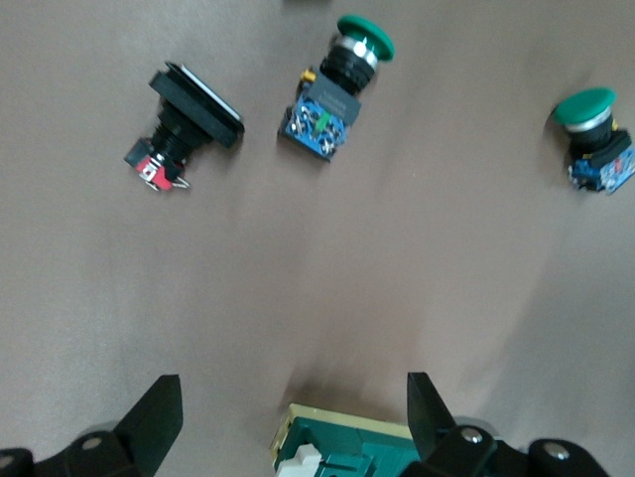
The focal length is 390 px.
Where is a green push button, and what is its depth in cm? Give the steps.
Location: (355, 27)
Endpoints: (341, 17), (394, 53)
Span in pixels = √((394 - 341)² + (53 - 17)²) = 64 px
Real span ≈ 3.6 cm
Distance = focal length × real span / span in pixels = 390 × 3.6 / 64 = 21.9 cm
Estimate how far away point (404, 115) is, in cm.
26.3
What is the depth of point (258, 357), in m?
0.28
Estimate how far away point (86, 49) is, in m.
0.20
